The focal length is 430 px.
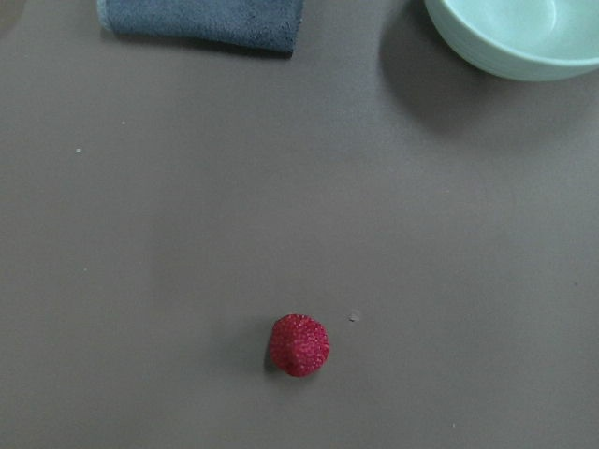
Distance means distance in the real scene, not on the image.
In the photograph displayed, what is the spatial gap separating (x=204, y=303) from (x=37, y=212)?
0.116 m

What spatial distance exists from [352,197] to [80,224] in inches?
6.44

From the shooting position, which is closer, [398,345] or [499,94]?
[398,345]

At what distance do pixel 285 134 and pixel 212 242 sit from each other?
79mm

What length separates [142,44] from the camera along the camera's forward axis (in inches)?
10.89

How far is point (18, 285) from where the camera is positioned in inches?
9.95

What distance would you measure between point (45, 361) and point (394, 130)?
24.4cm

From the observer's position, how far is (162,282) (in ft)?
0.824

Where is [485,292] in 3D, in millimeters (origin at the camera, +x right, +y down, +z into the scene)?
(106, 40, 246)

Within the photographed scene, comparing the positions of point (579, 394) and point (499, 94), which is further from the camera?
point (499, 94)

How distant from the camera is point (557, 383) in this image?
236 millimetres

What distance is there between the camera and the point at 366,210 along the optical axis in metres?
0.255

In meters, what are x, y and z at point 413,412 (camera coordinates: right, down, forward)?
(0.062, 0.104, 0.236)

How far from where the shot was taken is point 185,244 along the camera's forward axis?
25.4 cm

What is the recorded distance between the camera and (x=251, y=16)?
0.876 feet

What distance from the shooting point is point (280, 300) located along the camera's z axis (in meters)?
0.248

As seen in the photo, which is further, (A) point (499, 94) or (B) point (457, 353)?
(A) point (499, 94)

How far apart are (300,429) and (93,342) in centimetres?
12.7

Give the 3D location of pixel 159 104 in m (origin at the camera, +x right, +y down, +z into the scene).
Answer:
(-0.087, -0.074, 0.269)

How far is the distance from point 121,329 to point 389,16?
0.252 meters

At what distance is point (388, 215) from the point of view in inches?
10.01
